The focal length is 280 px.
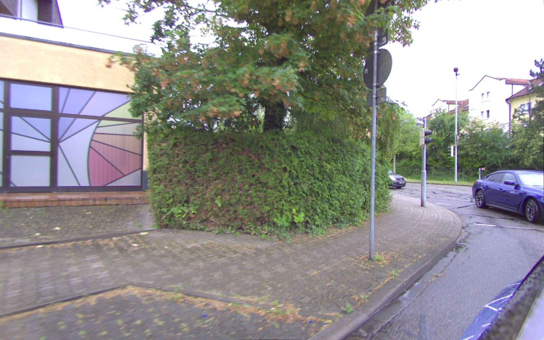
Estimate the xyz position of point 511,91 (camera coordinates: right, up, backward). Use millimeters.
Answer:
(40123, 12021, -46387)

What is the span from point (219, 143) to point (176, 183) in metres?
1.12

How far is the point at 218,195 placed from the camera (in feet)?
17.1

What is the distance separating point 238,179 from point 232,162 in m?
0.33

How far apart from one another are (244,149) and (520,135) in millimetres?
33531

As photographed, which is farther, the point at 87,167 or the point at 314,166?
the point at 87,167

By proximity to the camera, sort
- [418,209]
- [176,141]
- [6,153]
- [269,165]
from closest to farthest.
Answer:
[269,165]
[176,141]
[6,153]
[418,209]

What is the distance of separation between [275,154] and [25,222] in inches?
200

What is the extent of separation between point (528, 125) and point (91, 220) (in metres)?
36.7

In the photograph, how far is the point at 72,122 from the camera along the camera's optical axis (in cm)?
794

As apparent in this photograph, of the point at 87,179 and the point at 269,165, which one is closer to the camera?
the point at 269,165

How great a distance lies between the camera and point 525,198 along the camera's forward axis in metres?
8.44

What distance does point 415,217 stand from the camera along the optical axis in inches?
301

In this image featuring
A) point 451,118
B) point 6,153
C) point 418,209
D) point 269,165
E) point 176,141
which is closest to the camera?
point 269,165

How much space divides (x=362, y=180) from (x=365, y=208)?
3.16 feet

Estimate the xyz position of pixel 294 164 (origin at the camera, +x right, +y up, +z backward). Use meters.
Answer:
(0.48, 0.04, -5.08)

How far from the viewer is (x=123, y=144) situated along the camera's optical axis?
27.8 ft

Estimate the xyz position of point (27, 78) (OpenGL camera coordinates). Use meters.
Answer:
(-6.36, 2.25, -7.44)

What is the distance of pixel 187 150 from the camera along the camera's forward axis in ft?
17.2

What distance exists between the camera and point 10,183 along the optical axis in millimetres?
7388

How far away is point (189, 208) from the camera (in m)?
5.37

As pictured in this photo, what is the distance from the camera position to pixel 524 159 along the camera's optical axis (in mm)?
26777

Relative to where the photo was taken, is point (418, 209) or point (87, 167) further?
point (418, 209)
